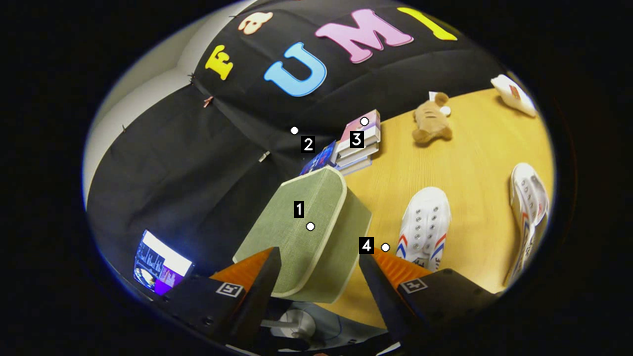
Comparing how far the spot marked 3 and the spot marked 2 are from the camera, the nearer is the spot marked 3.
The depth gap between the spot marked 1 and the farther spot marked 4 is 39 mm.
